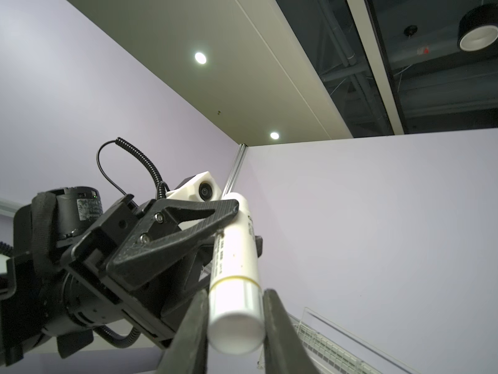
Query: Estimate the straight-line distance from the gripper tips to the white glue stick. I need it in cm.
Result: 2.3 centimeters
